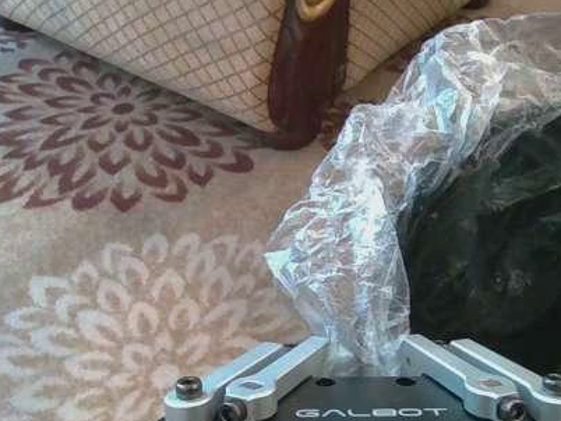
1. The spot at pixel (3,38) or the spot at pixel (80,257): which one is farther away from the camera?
the spot at pixel (3,38)
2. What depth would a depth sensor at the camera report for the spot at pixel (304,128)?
roughly 35.7 inches
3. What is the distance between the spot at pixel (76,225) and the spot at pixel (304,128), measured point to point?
roughly 14.9 inches
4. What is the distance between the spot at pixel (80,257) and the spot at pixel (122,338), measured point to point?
roughly 6.0 inches
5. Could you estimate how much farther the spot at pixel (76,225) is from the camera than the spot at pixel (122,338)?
roughly 5.6 inches
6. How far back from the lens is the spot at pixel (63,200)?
roughly 32.8 inches
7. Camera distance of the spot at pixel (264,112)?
roughly 33.0 inches
